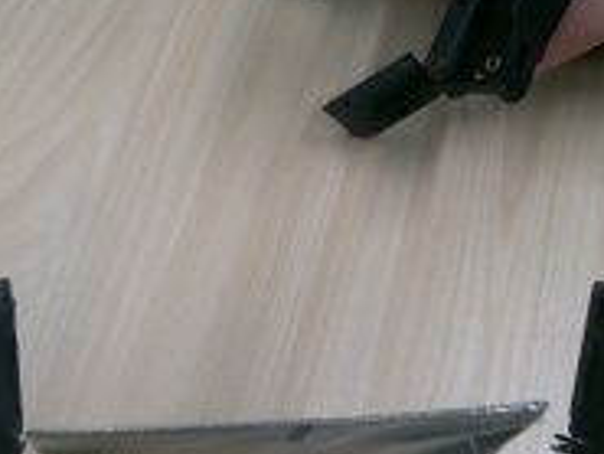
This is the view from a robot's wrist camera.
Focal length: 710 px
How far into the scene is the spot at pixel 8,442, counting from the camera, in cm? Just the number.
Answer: 9
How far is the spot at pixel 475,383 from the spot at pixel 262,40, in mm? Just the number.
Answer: 177
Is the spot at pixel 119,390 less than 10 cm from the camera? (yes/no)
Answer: No.
